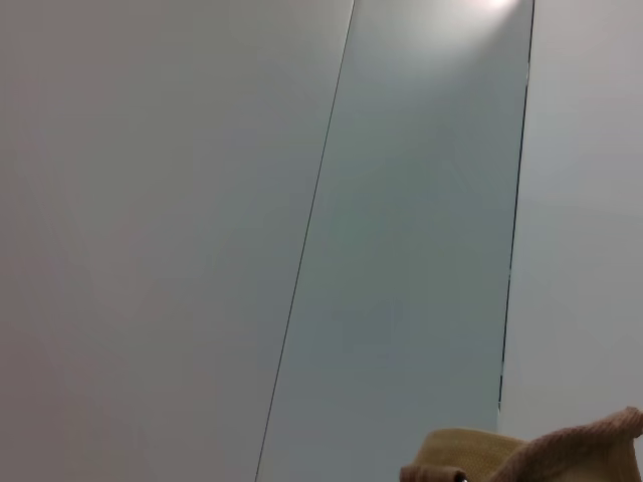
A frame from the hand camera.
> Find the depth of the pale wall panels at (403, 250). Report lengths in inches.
28.0 in
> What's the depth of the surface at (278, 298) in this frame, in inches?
22.9 in
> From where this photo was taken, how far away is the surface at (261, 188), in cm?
57.8 cm
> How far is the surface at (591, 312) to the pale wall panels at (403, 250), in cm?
30.8 cm
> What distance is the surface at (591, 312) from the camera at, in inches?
32.8 in
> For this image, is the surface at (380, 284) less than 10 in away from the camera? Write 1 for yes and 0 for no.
0
